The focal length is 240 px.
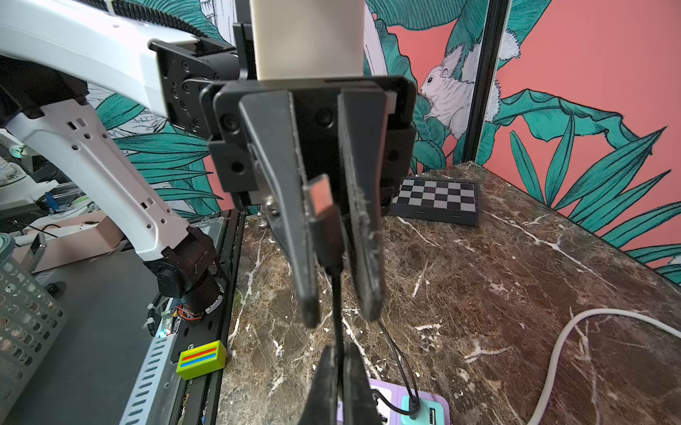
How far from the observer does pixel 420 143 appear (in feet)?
2.373

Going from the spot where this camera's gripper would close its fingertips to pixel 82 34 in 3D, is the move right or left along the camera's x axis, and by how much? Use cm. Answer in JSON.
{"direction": "left", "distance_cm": 19.6}

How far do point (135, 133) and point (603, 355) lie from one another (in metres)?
0.927

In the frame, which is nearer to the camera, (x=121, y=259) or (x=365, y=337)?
(x=365, y=337)

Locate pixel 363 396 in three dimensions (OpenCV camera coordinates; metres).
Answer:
(0.007, 0.046, 0.067)

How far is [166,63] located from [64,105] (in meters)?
0.194

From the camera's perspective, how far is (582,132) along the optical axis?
471 mm

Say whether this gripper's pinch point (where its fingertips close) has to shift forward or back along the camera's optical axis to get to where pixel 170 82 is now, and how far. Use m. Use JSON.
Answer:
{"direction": "forward", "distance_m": 0.085}

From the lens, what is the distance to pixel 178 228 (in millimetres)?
365

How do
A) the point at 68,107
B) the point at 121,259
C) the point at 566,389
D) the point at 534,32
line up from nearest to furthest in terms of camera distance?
the point at 68,107 → the point at 566,389 → the point at 534,32 → the point at 121,259

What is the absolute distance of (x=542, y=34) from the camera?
0.503 m

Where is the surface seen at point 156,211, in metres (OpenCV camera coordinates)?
(-0.259, -0.010, 0.342)

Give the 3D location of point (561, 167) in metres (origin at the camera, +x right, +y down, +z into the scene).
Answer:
(0.490, -0.104, 0.521)

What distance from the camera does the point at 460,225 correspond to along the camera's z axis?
0.529m

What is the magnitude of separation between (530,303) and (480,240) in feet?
0.459

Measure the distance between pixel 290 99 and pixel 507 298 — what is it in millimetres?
448

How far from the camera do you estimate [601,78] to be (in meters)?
0.428

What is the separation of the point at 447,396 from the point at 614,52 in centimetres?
58.7

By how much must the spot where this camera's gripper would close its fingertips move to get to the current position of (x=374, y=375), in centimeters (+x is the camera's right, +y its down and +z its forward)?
(5.1, 15.2, 23.3)

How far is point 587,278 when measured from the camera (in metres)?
0.394

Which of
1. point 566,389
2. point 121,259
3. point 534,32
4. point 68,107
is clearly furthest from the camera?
point 121,259

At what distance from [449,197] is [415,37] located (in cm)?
36.7

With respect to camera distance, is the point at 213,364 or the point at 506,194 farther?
the point at 506,194

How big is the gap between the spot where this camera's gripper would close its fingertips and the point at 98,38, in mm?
269

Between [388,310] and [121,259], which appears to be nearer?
[388,310]

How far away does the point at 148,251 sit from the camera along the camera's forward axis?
0.339m

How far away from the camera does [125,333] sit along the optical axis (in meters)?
0.430
